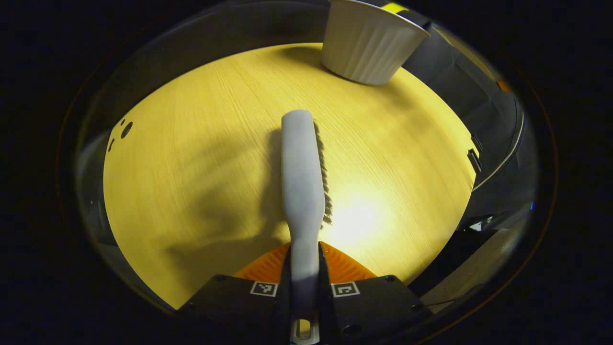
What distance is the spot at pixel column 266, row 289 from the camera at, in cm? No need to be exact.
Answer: 6 centimetres
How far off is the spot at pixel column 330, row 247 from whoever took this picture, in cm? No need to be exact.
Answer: 12 centimetres
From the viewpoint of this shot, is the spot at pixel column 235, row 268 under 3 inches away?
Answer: nope
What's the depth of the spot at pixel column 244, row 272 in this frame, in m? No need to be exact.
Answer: 0.08 metres
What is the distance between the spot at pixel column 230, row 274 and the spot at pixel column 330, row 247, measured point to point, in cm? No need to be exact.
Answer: 13 centimetres
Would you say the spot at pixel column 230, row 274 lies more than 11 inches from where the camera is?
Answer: nope
